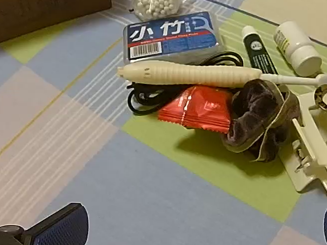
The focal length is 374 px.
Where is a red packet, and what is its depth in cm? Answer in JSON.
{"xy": [199, 108], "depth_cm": 26.1}
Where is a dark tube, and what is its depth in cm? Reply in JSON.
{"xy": [257, 53], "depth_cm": 32.7}
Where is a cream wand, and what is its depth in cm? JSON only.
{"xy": [194, 74], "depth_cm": 28.2}
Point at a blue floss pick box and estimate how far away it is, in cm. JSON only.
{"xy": [172, 38], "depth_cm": 31.6}
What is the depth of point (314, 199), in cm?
25.3
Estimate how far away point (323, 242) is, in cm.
23.4
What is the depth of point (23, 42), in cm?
38.3
